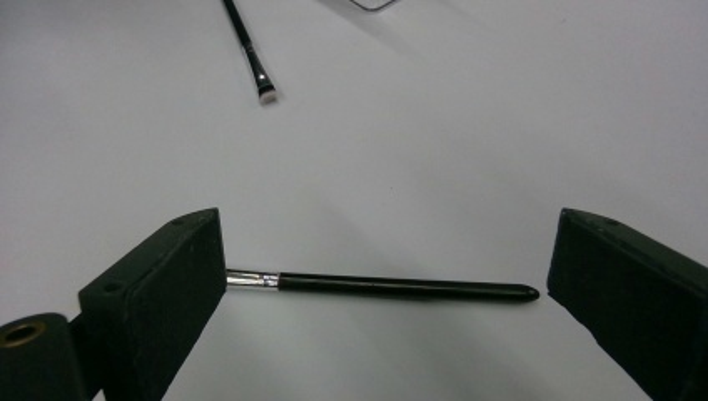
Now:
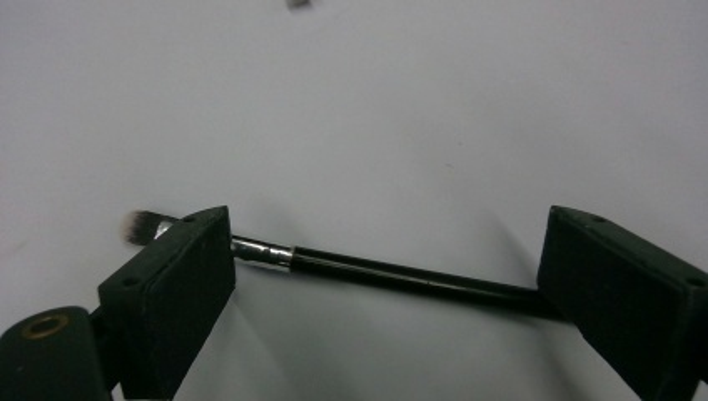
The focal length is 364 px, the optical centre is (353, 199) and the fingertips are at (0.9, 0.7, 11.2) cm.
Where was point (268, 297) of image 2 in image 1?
[257, 314]
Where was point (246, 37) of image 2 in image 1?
[232, 129]
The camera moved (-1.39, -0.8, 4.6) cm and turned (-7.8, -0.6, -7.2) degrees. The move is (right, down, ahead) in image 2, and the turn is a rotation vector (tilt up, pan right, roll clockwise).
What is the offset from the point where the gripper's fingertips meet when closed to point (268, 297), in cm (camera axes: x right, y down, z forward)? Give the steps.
In image 1: (257, 314)
Lens distortion: small
Corrected for the turn = (257, 314) rotated by (7.8, 0.6, 7.2) degrees = (254, 249)
Shift in y = 249 - 297 = -48 px
Pixels from centre = 249 - 199 = 50 px
Depth = (focal length * move down - pixels from centre * move ahead) / shift = (364 * (-0.8) - 50 * 4.6) / (-48) = (-291.2 - 230) / (-48) = -521.2 / (-48) = 10.9 cm
Right of the camera = (x - centre x) * depth / focal length = (268 - 353) * 10.9 / 364 = -2.5 cm
Down from the camera = (y - centre y) * depth / focal length = (297 - 199) * 10.9 / 364 = 2.9 cm
Offset = (right, down, depth) - fingertips = (-2.5, 2.9, 10.9) - (0.9, 0.7, 11.2) = (-3.4, 2.2, -0.3) cm
If I closed now, would that point be between the fingertips? no
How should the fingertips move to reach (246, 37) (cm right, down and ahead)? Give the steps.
In image 1: (232, 129)
Lens distortion: small
Corrected for the turn = (232, 129) rotated by (7.8, 0.6, 7.2) degrees = (245, 61)
Shift in y = 61 - 37 = 24 px
Pixels from centre = 61 - 199 = -138 px
Depth = (focal length * move down - pixels from centre * move ahead) / shift = (364 * (-0.8) - (-138) * 4.6) / 24 = (-291.2 - (-634.8)) / 24 = 343.6 / 24 = 14.3 cm
Right of the camera = (x - centre x) * depth / focal length = (246 - 353) * 14.3 / 364 = -4.2 cm
Down from the camera = (y - centre y) * depth / focal length = (37 - 199) * 14.3 / 364 = -6.4 cm
Offset = (right, down, depth) - fingertips = (-4.2, -6.4, 14.3) - (0.9, 0.7, 11.2) = (-5.1, -7.1, 3.1) cm
If I closed now, would that point be between the fingertips? no
